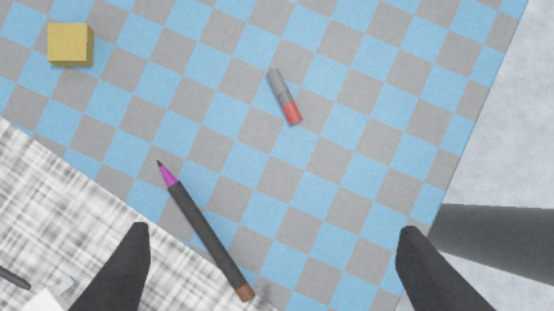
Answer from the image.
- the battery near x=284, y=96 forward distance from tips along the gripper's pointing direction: 0.24 metres
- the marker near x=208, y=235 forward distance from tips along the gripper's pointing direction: 0.19 metres
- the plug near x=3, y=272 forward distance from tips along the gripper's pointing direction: 0.19 metres
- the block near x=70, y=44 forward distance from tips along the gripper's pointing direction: 0.26 metres
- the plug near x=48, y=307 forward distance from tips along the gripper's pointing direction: 0.17 metres
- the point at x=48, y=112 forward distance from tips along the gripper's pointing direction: 0.25 metres
